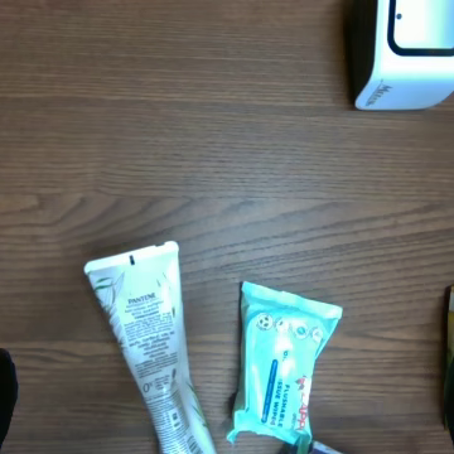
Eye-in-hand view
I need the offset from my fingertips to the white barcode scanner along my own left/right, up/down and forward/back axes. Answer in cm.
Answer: Your fingertips get to the white barcode scanner if you move the hand 16cm to the right, 7cm up and 30cm forward.
